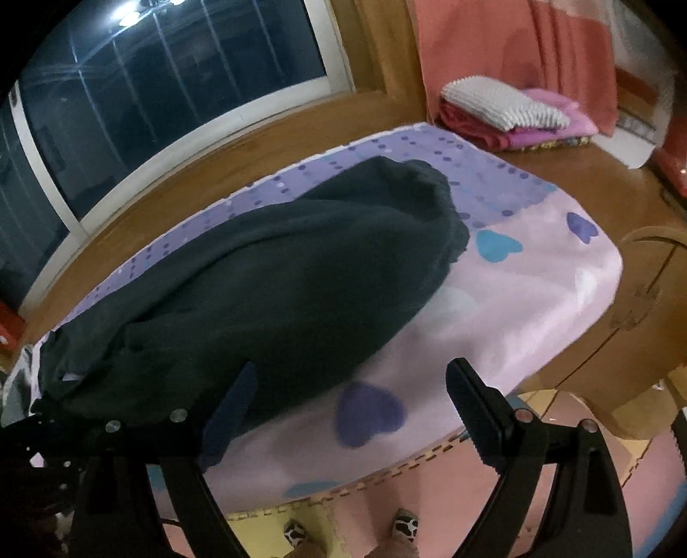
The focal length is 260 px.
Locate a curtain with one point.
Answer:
(515, 47)

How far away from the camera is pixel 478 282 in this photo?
0.169 meters

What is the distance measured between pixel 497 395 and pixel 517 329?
8.7cm

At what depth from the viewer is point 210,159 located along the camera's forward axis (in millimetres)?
329

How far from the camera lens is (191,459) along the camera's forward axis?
50 millimetres

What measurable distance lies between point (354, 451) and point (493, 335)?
0.356 ft

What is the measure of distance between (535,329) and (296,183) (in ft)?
1.006

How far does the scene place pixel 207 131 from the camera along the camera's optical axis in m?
0.392

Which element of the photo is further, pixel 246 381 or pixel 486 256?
pixel 486 256

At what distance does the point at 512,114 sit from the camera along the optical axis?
0.280 m

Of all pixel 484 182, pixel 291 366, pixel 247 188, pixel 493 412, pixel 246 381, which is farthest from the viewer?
pixel 247 188

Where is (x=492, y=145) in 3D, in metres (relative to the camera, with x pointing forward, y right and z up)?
(0.317, 0.227, 0.220)

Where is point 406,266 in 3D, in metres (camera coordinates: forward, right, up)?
(0.157, 0.037, 0.013)

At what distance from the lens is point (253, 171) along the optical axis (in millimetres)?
361

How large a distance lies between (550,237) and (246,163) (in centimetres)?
40.2

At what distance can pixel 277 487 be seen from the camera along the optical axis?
114 mm

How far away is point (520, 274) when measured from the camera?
163 millimetres
